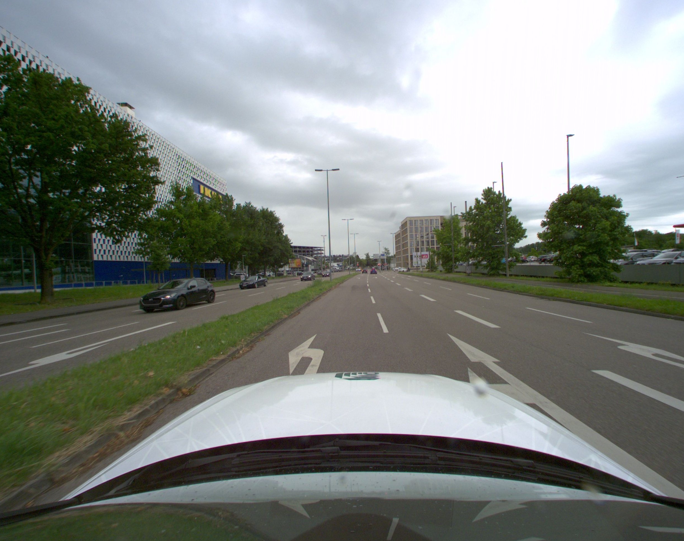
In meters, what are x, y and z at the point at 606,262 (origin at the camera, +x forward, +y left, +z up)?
(16.53, -17.00, 0.48)

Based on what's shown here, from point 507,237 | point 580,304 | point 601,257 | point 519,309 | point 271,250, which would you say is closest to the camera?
point 519,309

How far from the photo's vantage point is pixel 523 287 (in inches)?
612

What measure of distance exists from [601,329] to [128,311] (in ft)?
60.0

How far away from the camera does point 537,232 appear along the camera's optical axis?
18.9 metres

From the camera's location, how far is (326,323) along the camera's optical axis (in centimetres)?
757

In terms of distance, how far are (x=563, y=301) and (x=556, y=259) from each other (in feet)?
30.2

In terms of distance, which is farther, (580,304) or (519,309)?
(580,304)

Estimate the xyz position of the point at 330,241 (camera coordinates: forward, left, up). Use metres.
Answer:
(29.05, 1.19, 3.02)

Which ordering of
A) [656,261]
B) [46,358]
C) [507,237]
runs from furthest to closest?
[507,237], [656,261], [46,358]

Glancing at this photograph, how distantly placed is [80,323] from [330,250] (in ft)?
68.8

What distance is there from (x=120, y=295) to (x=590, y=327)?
2954cm

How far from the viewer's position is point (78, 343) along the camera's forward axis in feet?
20.9

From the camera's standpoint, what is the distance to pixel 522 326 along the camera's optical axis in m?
6.69

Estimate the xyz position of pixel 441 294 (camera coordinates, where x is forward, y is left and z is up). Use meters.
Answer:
(15.38, -5.82, -1.35)

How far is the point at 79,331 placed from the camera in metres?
8.41

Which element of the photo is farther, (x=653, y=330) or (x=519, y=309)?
(x=519, y=309)

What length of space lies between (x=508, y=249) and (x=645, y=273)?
9.49 m

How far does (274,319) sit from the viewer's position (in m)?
7.56

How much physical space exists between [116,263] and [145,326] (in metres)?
45.1

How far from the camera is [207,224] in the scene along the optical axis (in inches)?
1494

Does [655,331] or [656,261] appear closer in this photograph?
[655,331]

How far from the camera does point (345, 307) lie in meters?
10.6
